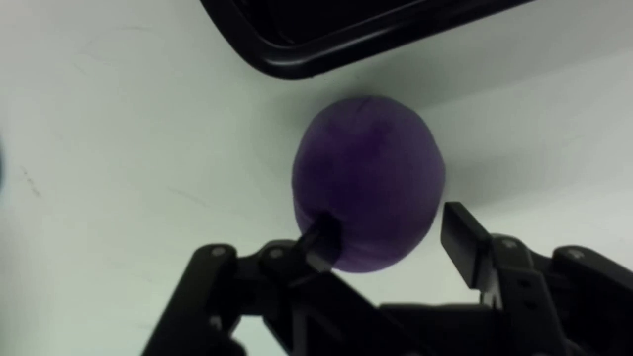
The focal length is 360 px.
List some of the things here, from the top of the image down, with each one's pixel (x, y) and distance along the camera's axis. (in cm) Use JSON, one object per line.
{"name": "black plastic tray", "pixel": [283, 39], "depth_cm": 17.9}
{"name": "purple ball", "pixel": [373, 164], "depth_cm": 14.4}

